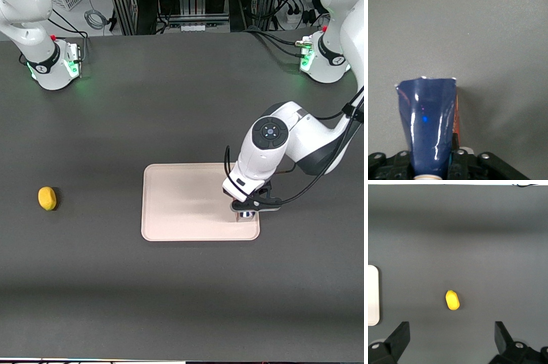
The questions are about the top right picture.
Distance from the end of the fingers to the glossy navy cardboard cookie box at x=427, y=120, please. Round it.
approx. 7 cm
